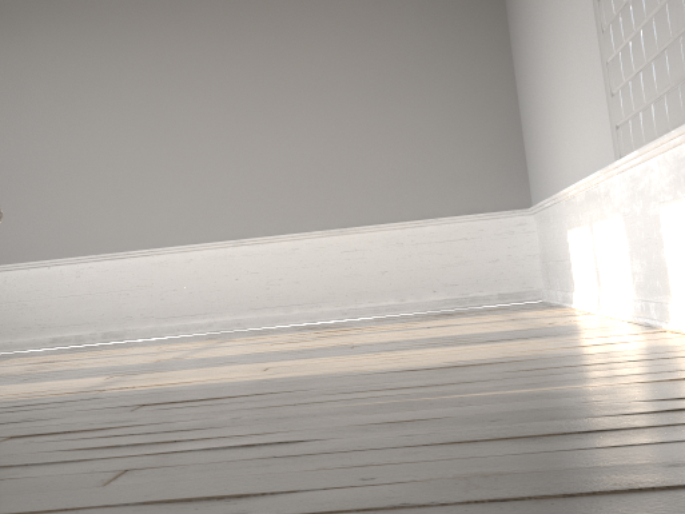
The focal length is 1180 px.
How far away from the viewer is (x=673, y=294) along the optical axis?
13.0ft

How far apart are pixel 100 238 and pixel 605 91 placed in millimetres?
4371

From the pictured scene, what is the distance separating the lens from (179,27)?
7972mm

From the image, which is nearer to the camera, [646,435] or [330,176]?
[646,435]

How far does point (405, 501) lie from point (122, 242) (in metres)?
6.76

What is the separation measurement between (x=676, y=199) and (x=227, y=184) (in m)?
4.57

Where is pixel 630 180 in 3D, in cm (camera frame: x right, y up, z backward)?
(104, 28, -442)

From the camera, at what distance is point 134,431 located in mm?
2393

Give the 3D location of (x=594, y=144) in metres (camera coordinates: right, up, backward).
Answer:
(1.06, 0.48, -5.11)

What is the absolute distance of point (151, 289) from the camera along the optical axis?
796 cm

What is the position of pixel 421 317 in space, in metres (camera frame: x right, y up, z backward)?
(0.45, -0.35, -7.05)

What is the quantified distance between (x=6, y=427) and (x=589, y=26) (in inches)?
121

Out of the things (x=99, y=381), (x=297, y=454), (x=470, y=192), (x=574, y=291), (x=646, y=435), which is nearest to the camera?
(x=646, y=435)

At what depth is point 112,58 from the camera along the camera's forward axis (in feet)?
26.2

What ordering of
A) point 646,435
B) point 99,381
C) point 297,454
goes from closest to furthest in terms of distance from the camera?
1. point 646,435
2. point 297,454
3. point 99,381

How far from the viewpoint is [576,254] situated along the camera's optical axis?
20.0 feet

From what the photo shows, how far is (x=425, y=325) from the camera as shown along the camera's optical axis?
5954mm

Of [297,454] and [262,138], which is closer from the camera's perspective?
[297,454]

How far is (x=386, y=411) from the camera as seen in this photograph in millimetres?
2347

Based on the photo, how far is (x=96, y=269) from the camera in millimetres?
7974

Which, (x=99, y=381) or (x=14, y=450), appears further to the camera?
(x=99, y=381)

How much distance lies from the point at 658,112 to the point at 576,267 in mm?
2519

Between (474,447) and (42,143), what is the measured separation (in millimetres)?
6716
